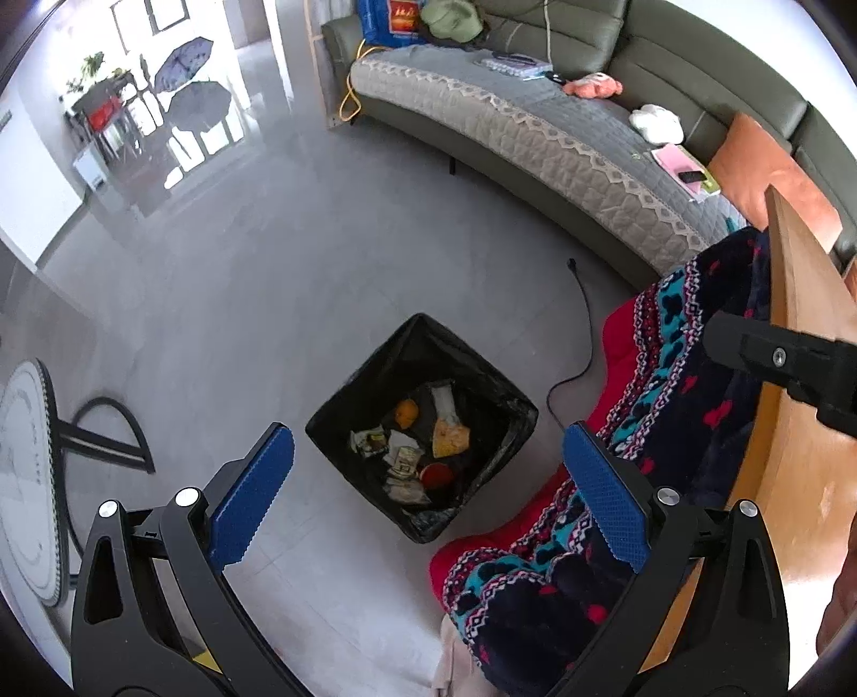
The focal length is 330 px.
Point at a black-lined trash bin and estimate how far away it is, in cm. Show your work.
Pixel: (515, 399)
Edges: (360, 366), (485, 484)
Apparent size = sqrt((485 - 360)^2 + (484 - 366)^2) = 172 px
True size: about 32.7 cm
Depth = focal length * true size / apparent size = 330 * 32.7 / 172 = 62.7 cm
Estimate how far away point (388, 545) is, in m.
0.686
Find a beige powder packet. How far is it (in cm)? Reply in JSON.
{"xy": [405, 462], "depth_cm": 72.6}
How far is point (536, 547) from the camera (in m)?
0.429
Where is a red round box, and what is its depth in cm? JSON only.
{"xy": [437, 476], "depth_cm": 70.6}
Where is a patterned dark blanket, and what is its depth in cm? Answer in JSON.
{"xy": [659, 429], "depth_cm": 36.0}
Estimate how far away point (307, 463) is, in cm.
76.5
